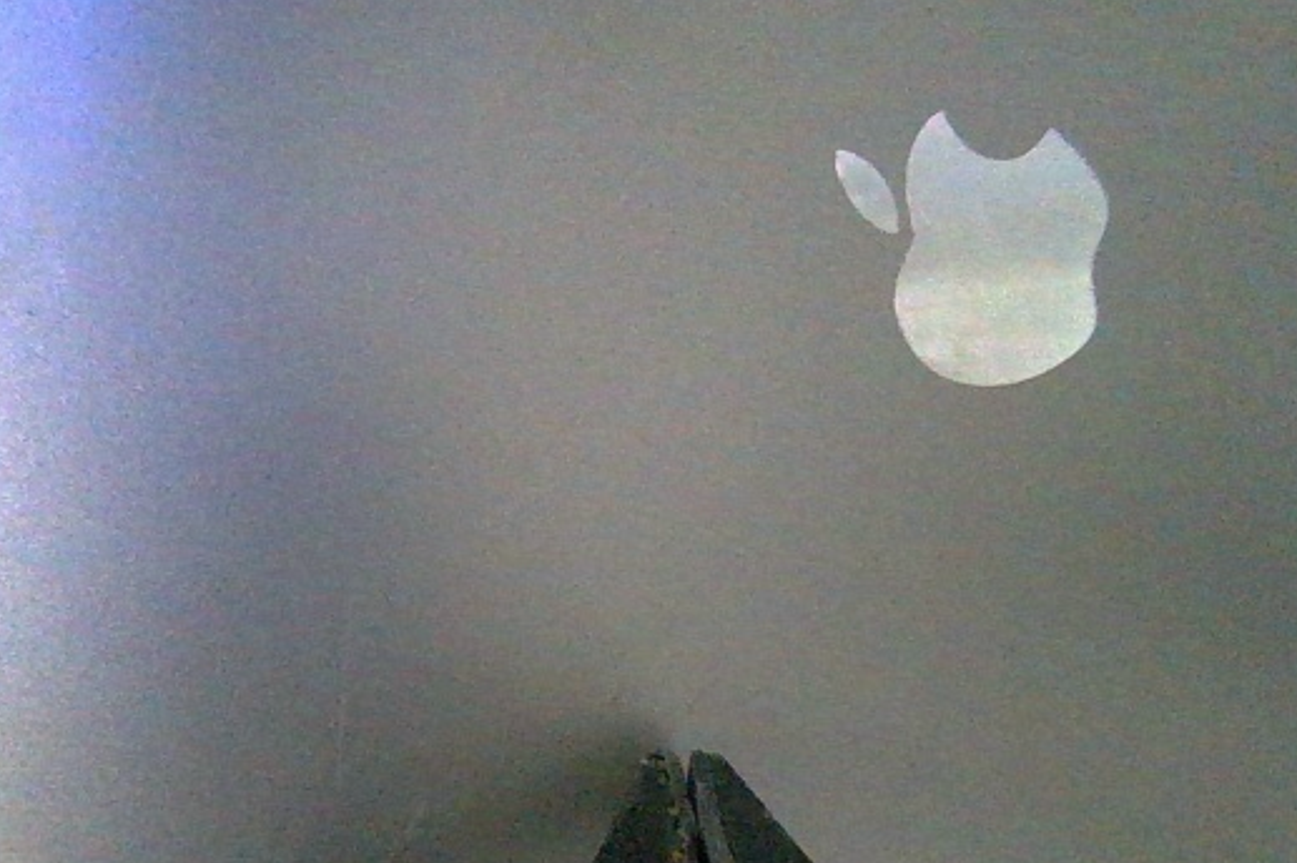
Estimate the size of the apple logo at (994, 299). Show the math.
True size ≈ 2.6 cm
Edge pixels: (985, 384), (1011, 162)
Size in the image = √((1011 - 985)² + (384 - 162)²) = 224 px
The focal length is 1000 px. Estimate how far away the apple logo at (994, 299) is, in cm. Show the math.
Distance = focal length · true size / size in the image = 1000 · 2.6 / 224 = 11.6 cm
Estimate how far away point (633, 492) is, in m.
0.104
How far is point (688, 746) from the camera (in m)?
0.105
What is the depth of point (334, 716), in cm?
9.8
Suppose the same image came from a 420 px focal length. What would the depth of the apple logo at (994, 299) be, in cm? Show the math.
Distance = focal length · true size / size in the image = 420 · 2.6 / 224 = 4.9 cm
